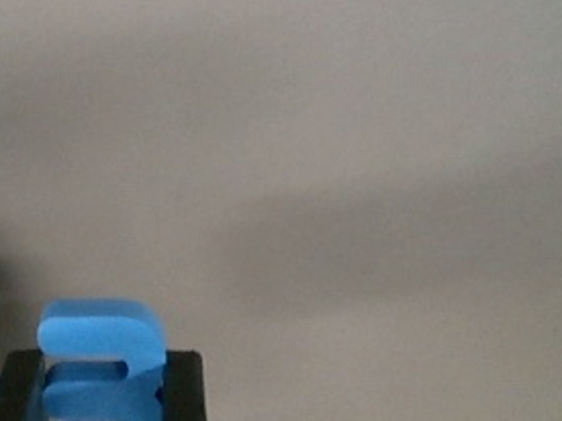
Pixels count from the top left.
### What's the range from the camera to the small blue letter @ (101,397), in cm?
14.8 cm

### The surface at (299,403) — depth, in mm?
247 mm

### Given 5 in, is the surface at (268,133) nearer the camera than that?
No

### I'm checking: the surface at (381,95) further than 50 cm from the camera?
No

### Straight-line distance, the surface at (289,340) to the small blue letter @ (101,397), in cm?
9.9 cm

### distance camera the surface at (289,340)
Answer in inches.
9.4 in

